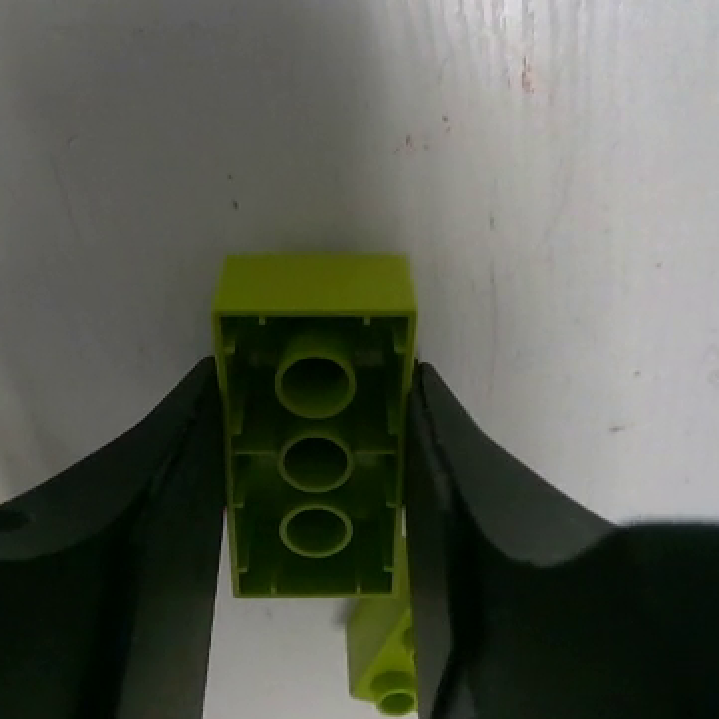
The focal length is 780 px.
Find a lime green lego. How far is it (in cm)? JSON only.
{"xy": [311, 329], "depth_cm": 12.3}
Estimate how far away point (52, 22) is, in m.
0.117
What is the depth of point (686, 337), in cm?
15.1
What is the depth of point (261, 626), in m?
0.184
